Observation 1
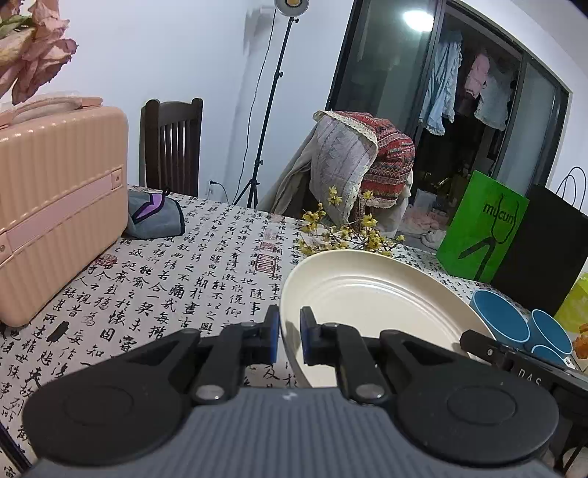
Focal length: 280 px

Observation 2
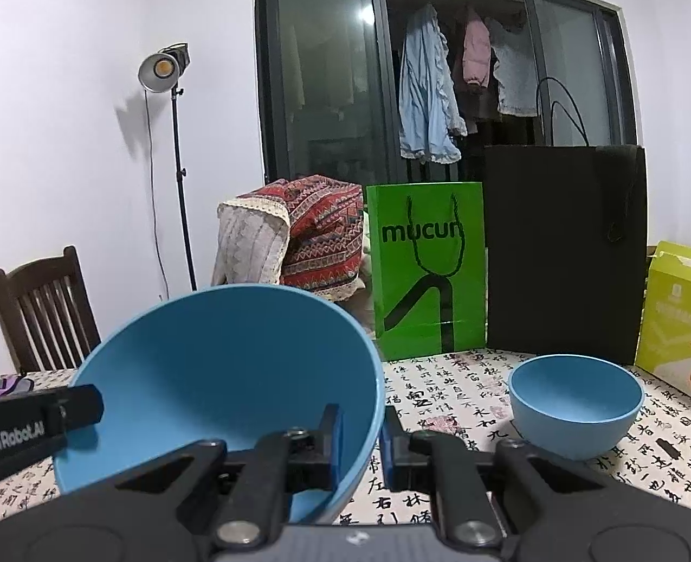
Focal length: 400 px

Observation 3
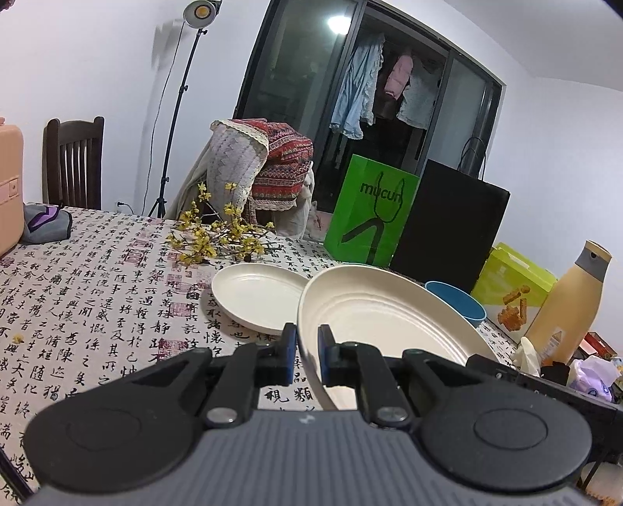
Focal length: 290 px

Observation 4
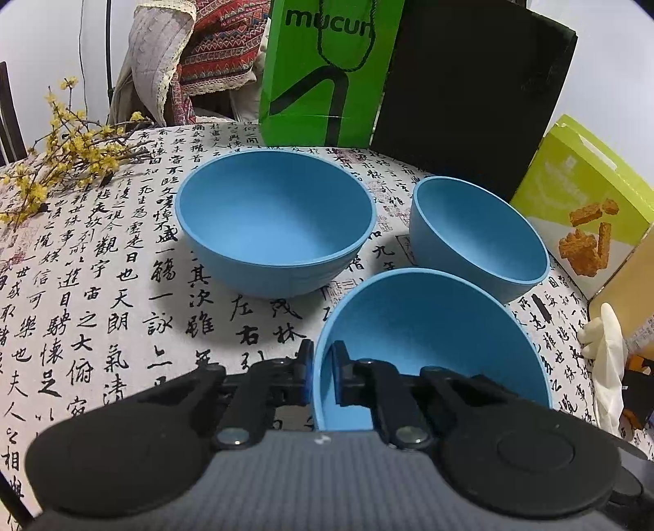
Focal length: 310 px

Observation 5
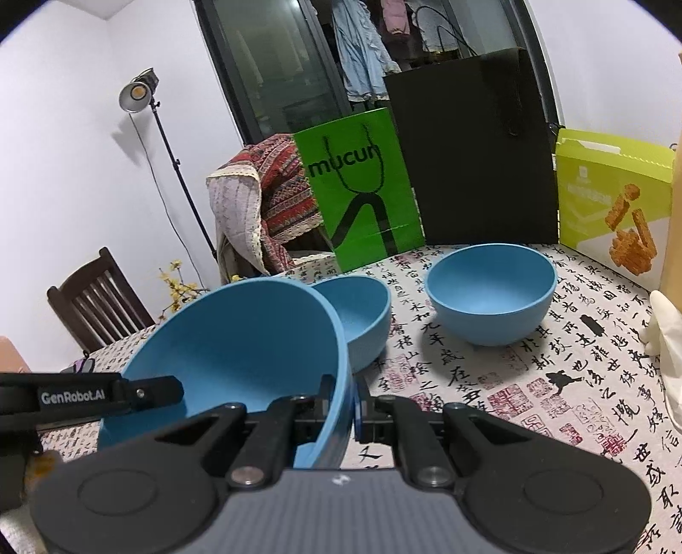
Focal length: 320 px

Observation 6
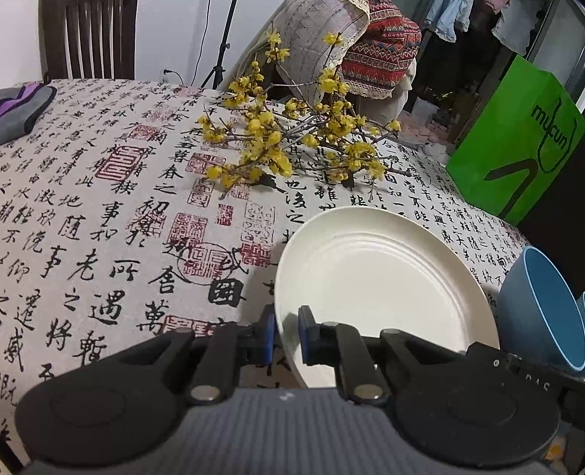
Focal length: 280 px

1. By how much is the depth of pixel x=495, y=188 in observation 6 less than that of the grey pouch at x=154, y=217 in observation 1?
0.14m.
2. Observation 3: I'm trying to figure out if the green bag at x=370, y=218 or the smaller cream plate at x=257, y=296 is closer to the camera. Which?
The smaller cream plate.
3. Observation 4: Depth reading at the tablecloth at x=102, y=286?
0.22m.
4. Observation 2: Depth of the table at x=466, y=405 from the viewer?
0.49m.
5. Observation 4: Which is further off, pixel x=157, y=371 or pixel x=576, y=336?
Pixel x=576, y=336.
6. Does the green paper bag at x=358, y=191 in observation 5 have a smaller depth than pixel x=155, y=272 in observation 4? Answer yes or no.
No.
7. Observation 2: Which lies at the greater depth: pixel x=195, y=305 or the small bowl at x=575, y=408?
The small bowl at x=575, y=408.
